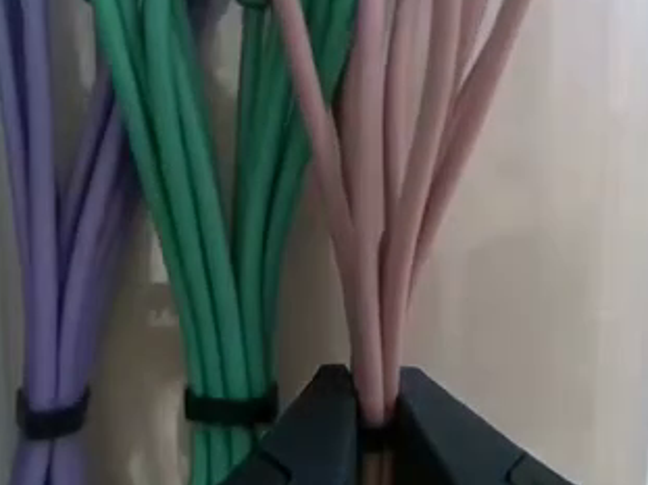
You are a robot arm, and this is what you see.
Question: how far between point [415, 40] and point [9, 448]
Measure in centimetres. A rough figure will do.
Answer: About 9 cm.

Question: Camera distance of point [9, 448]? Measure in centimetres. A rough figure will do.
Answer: About 11 cm.

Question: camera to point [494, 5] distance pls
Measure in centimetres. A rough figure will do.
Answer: About 11 cm.

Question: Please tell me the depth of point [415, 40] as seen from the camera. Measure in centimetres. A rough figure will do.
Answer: About 10 cm.

